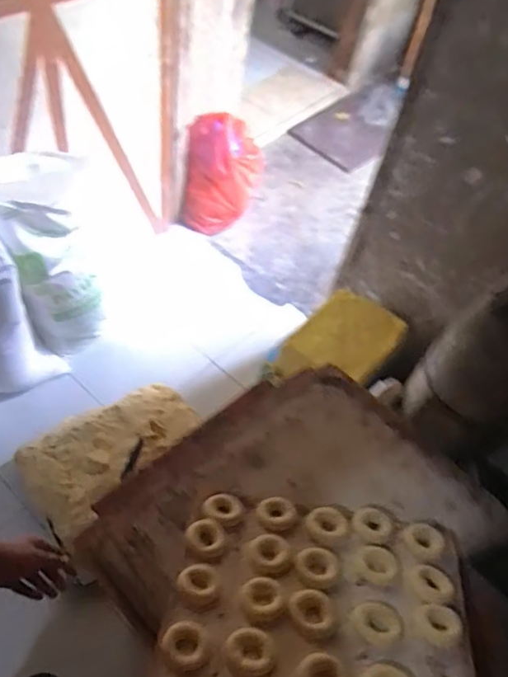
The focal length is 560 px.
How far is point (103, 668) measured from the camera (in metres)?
1.38

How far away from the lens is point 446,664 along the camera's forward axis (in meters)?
0.76

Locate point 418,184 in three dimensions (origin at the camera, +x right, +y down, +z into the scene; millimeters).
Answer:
(361, -334, 1454)

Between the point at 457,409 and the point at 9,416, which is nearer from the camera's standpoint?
the point at 457,409

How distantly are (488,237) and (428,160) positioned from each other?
223mm

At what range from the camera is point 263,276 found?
220.1 cm

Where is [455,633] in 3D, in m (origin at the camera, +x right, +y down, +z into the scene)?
(0.282, 0.423, 0.791)

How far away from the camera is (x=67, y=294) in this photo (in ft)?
5.44

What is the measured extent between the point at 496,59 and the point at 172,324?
1.12m

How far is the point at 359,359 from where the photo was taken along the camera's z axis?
1563 millimetres

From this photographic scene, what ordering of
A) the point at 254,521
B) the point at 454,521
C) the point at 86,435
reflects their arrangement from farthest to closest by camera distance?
the point at 86,435 > the point at 454,521 > the point at 254,521

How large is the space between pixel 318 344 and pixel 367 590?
834 millimetres

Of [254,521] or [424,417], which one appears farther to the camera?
[424,417]

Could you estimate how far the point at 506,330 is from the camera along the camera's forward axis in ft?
3.50

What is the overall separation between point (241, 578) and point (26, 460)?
3.299 feet

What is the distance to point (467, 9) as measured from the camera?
4.043 ft

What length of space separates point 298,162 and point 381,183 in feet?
3.92

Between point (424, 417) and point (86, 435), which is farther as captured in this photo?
point (86, 435)

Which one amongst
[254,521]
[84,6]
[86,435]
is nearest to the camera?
[254,521]

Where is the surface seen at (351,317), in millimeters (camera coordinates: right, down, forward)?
(250, -39, 1616)

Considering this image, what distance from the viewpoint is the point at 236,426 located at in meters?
1.08

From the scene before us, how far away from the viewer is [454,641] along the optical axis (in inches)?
30.90

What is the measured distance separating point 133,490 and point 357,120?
2209 mm
